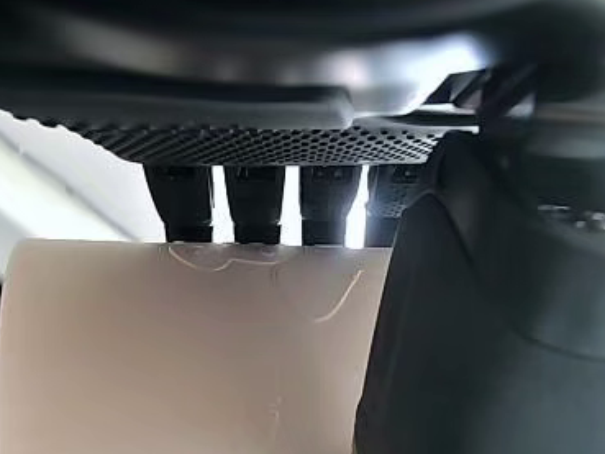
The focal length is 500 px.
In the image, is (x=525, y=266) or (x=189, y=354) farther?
(x=189, y=354)

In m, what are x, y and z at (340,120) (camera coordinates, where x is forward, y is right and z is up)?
(0.064, 0.005, 0.014)

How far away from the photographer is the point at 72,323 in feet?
0.364

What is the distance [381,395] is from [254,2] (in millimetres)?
63

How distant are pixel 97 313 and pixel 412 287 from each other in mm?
74

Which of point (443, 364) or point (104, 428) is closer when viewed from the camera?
point (443, 364)

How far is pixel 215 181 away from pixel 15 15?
8.3cm

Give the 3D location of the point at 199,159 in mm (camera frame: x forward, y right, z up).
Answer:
(99, -20, 13)

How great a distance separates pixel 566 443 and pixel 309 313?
6.2 centimetres

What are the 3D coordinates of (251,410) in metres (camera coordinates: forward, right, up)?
(0.112, -0.012, -0.042)

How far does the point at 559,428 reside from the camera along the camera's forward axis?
0.068 m

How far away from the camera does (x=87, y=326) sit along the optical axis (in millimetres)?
111

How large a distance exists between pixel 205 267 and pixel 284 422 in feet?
0.136

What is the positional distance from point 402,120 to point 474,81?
0.018 metres

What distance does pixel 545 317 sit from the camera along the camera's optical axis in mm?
63

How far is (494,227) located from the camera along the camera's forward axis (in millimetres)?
63

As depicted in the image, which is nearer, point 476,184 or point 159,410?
point 476,184

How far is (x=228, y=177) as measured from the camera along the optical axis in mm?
124

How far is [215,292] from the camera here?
121 mm

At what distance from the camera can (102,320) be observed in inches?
4.44

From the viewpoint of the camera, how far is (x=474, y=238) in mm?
66
